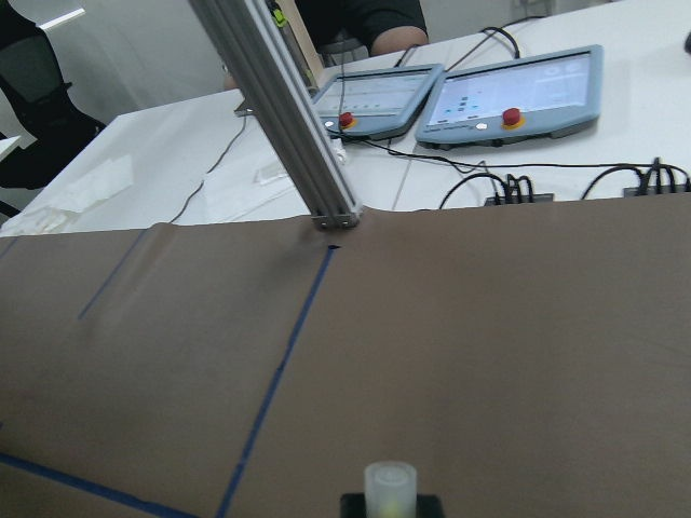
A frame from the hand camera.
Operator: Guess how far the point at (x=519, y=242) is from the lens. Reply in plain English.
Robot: It's 53.8 centimetres away.
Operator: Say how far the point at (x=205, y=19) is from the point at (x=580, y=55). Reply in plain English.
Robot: Around 66.9 centimetres, point to point.
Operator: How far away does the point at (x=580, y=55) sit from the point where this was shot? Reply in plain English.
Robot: Maybe 86.4 centimetres.
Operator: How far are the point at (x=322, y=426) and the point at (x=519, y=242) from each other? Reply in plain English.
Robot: Estimated: 28.2 centimetres.
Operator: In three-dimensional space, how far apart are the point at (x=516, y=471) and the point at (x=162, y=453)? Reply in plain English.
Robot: I'd say 35.8 centimetres.
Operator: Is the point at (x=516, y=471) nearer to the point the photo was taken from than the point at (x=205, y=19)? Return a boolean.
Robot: true
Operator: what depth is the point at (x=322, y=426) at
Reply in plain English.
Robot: Maybe 47.6 centimetres.
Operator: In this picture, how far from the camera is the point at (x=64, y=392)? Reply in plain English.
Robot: It's about 65.7 centimetres away.
